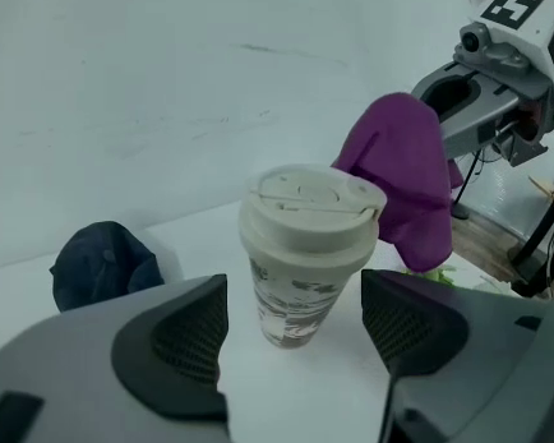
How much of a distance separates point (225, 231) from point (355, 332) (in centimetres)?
26.8

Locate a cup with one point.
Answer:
(308, 249)

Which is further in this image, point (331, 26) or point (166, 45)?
point (331, 26)

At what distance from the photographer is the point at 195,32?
0.205 metres

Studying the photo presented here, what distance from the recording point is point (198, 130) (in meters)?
0.314

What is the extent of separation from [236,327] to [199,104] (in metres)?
0.351

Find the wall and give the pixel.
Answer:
(135, 26)

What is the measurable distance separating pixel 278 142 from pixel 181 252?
307mm

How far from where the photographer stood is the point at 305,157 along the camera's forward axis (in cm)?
49.3

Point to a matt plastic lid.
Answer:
(308, 201)

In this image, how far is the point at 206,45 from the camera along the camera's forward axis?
0.743ft

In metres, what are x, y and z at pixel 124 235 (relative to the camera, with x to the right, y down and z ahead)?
(-0.237, 0.030, 0.265)

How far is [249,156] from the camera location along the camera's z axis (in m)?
0.403

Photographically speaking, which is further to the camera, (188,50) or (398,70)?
(398,70)

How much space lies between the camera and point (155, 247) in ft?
1.014

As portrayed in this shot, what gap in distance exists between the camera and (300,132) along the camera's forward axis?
437 mm

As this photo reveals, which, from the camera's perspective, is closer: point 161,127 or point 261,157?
point 161,127

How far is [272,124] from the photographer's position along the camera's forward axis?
1.265 feet

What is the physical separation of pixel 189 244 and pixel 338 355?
279mm

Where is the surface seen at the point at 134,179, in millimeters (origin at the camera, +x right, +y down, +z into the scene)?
(-256, -65, 300)
